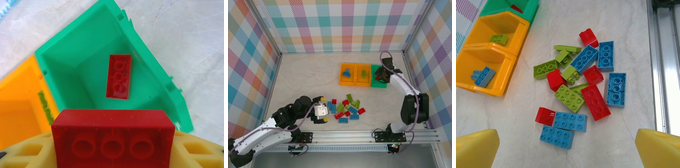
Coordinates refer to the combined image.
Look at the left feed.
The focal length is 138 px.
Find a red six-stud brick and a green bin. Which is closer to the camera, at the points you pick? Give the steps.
Red six-stud brick: pixel (113, 138), depth ~ 6.5 cm
Green bin: pixel (70, 56), depth ~ 20.6 cm
Depths: 6.5 < 20.6
Closer to the camera: red six-stud brick
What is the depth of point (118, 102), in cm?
21.7
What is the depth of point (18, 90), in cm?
21.9
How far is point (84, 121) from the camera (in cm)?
7.1
